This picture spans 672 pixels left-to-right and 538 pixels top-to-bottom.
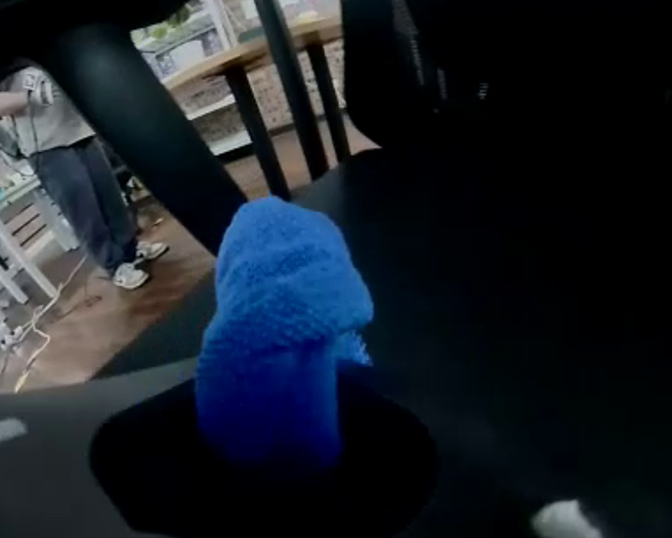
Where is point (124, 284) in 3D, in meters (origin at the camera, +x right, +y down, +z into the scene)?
(-1.026, 0.117, 1.061)

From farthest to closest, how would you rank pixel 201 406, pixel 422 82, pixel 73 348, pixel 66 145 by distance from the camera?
pixel 73 348 > pixel 66 145 > pixel 422 82 > pixel 201 406

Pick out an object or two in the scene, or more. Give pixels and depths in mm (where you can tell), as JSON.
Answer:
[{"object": "person", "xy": [66, 171], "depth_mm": 700}, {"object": "blue cloth", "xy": [284, 323]}]

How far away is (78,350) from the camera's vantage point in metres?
0.836

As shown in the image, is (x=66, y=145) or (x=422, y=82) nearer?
(x=422, y=82)

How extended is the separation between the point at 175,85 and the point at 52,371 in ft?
4.290

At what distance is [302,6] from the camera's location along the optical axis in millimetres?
1894

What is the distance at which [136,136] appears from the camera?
0.385ft

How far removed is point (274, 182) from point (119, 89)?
881 millimetres

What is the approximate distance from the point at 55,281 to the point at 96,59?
7.525 feet

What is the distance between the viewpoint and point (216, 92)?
7.356ft

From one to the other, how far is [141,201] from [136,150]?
237.5 centimetres

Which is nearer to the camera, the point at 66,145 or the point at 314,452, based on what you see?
the point at 314,452

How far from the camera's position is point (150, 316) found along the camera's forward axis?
3.115 ft

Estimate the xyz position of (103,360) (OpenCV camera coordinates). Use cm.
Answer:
(-88.0, 40.9, 79.3)

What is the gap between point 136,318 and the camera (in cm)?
95.3

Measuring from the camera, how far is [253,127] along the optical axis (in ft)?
2.626

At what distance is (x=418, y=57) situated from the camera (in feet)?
0.655
